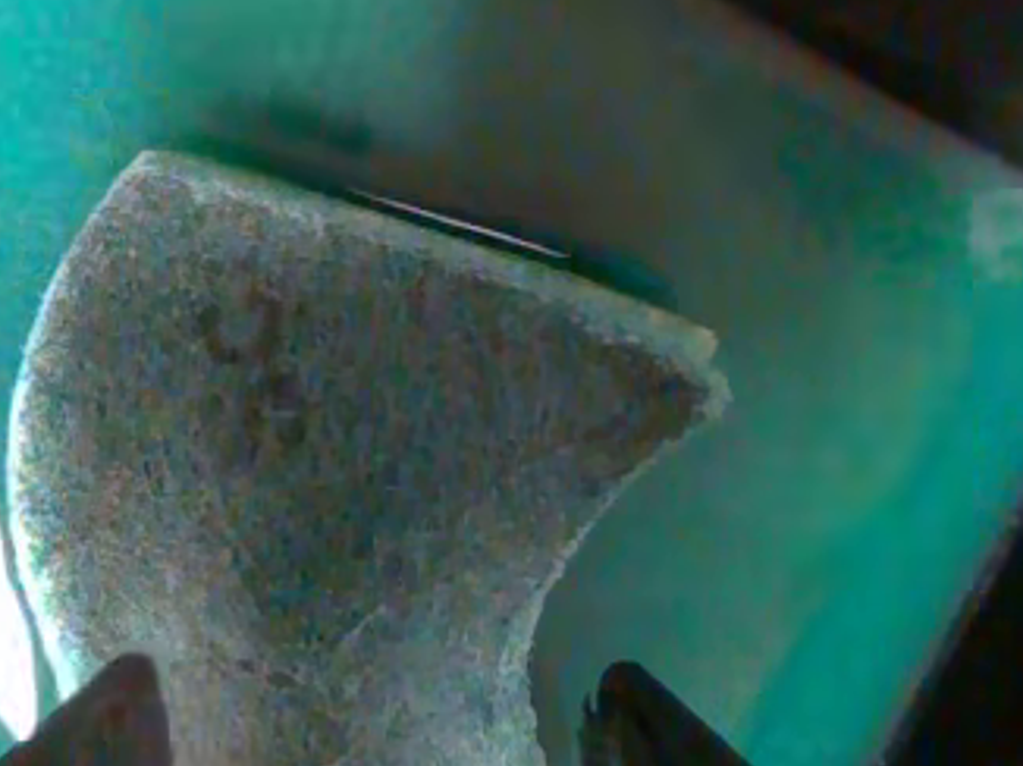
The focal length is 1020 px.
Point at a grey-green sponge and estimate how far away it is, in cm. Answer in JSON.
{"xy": [343, 444], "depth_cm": 11.7}
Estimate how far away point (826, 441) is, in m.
0.137
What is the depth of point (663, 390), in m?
0.117
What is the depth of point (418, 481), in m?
0.118
